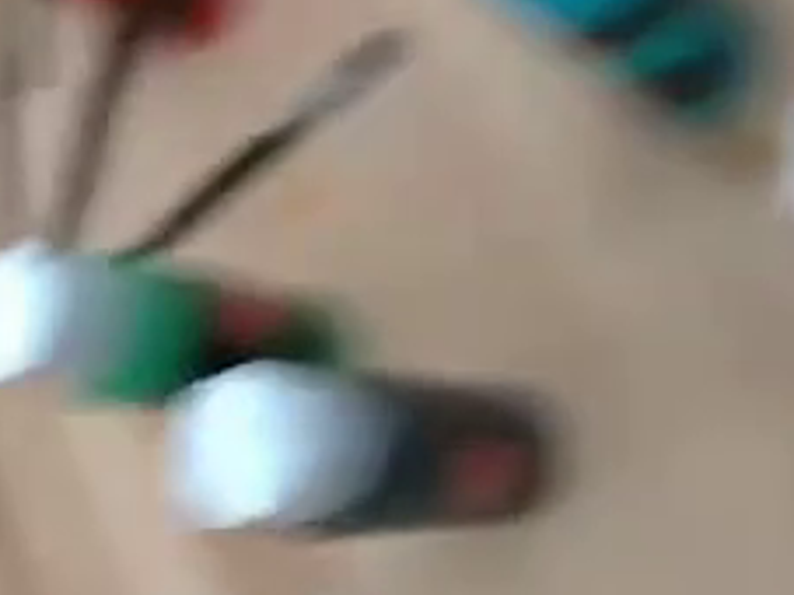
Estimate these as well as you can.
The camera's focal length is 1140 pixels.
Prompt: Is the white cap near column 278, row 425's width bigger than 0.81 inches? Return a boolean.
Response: True

